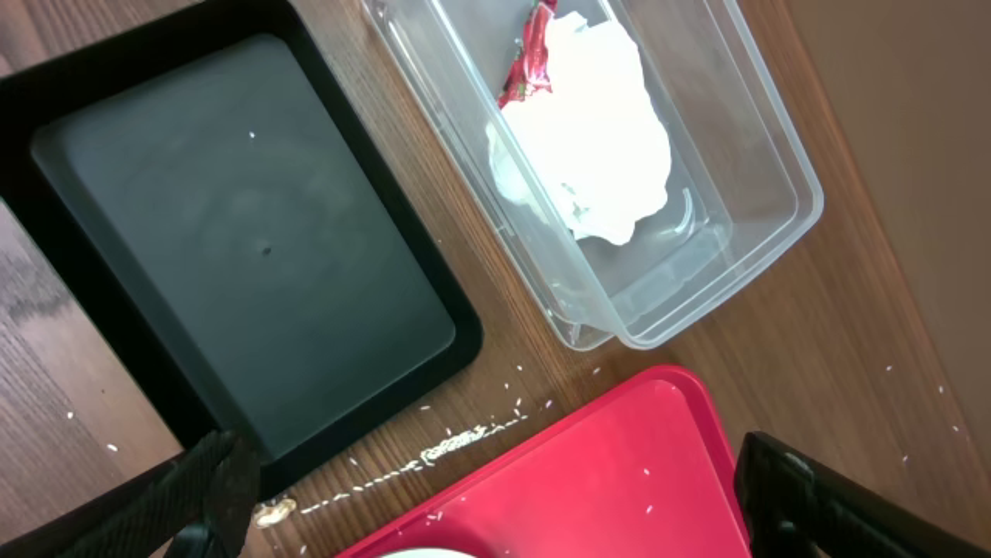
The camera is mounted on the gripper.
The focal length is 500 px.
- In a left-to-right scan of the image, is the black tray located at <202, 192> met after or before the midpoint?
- before
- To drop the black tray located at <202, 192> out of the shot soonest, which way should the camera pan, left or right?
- right
